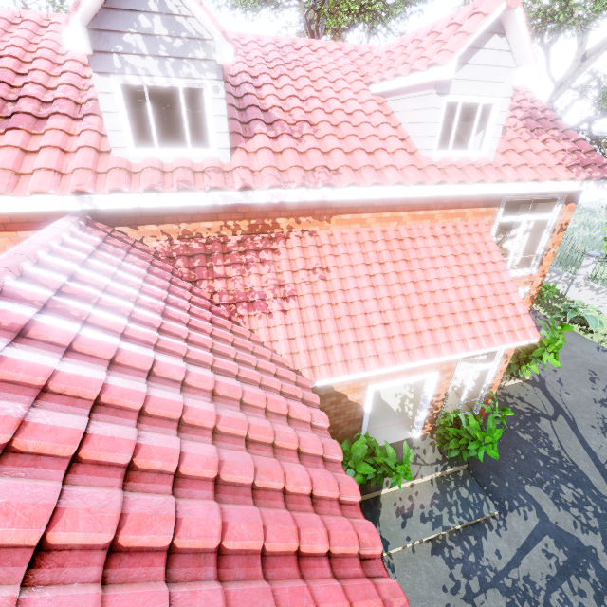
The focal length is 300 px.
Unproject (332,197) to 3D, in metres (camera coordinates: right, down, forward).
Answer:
(0.56, -2.03, 5.83)

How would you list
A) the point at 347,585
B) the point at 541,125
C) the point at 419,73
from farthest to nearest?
the point at 541,125
the point at 419,73
the point at 347,585

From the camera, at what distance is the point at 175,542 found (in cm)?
214

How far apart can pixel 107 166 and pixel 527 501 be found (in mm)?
10956

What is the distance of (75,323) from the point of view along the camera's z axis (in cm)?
322

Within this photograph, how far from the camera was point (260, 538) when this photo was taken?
251 centimetres

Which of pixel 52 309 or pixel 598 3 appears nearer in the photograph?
pixel 52 309

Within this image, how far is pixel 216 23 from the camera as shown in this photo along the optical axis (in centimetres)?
439

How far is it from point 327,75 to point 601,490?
12.3 m

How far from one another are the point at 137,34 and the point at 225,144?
1.80 meters

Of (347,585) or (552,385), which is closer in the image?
(347,585)

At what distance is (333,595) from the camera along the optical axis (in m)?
2.50

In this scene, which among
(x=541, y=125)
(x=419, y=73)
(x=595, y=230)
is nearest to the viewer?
(x=419, y=73)

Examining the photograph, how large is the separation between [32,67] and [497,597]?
43.6 feet

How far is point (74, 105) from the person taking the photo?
5703 mm

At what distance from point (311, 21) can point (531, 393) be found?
2002 centimetres

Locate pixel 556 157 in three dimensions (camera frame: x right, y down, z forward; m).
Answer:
(6.23, -3.59, 7.48)

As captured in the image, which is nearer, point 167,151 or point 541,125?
point 167,151

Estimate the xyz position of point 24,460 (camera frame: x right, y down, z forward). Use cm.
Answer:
(-185, 104, 201)

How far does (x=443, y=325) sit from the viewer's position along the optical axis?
6.47 m

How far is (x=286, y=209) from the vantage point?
6312mm

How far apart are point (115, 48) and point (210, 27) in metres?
1.44

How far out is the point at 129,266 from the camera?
186 inches
